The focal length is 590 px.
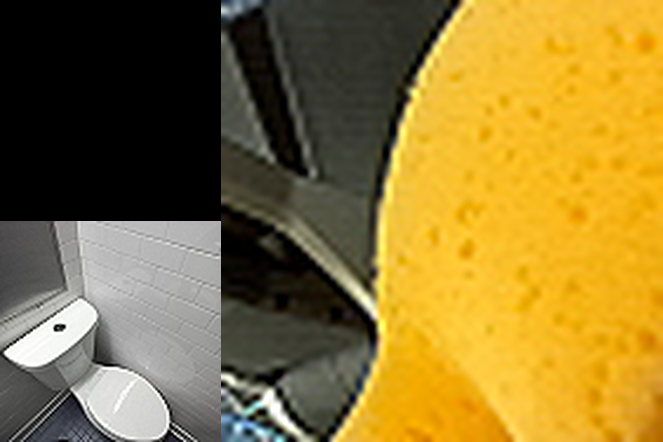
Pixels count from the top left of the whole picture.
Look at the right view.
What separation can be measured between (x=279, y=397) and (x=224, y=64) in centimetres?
29.1

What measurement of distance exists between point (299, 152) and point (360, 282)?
0.245 metres

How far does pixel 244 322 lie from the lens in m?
0.334

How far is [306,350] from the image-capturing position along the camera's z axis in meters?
0.381

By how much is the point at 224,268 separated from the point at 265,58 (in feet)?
0.935

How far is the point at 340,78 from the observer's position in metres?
0.504

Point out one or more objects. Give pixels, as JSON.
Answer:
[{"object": "orange-yellow sponge", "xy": [646, 194]}]

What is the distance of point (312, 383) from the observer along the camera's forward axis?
0.402 m

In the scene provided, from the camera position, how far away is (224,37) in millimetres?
524

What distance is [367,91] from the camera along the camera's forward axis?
0.486m

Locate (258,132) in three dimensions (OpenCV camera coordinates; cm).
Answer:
(-15.6, -7.6, 52.1)

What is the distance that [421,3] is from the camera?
40.4 centimetres

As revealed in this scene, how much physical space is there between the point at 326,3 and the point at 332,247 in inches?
11.03

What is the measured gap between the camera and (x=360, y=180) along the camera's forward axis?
49.8 cm

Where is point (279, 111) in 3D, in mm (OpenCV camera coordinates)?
(-141, -95, 530)
